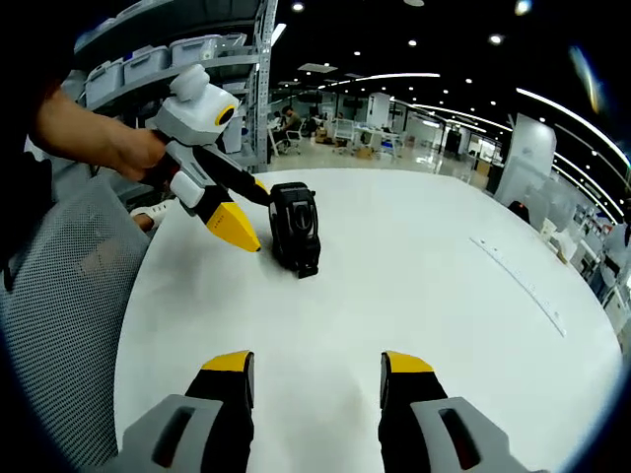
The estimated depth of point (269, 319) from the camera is 7 in.
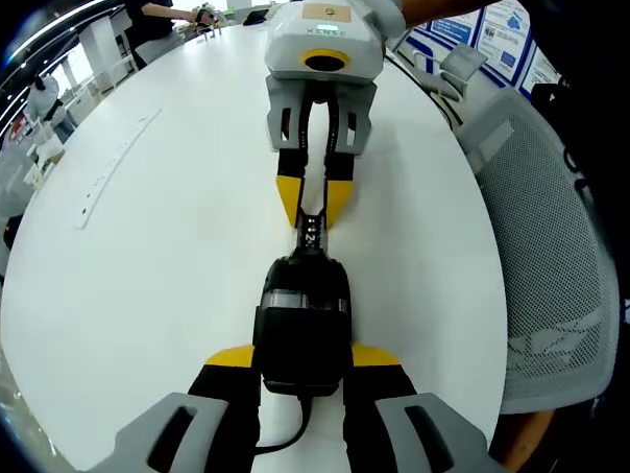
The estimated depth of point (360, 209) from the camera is 9 in.
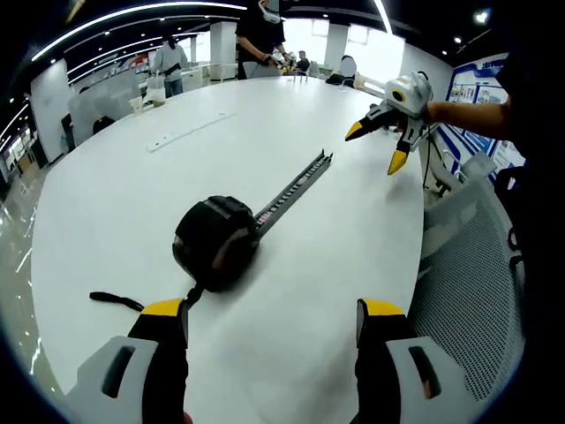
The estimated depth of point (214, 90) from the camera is 34 in.
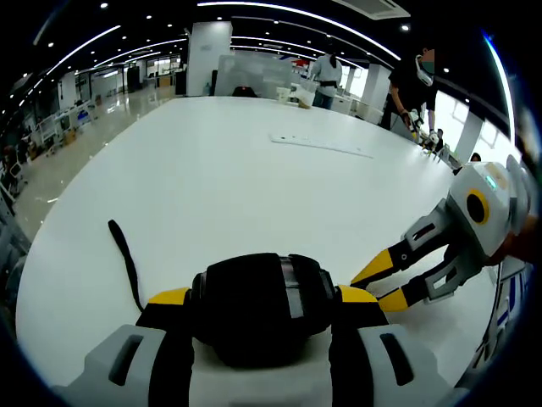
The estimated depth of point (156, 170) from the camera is 11 in.
